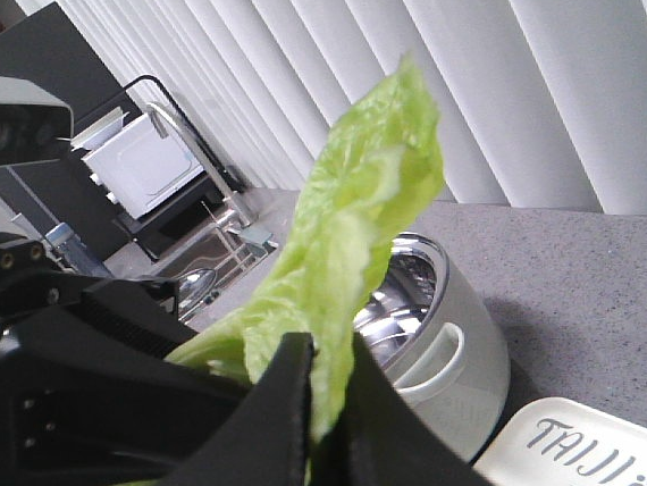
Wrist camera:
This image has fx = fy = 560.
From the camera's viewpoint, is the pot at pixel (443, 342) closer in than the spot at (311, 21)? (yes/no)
yes
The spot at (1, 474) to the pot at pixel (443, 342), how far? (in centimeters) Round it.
Somewhere around 31 cm.
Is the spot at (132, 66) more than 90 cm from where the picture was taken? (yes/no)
yes
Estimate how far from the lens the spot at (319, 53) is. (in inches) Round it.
Close to 36 in.
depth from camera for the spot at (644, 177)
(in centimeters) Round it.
Depth: 58 cm.
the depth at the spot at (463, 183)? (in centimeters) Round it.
83 cm.
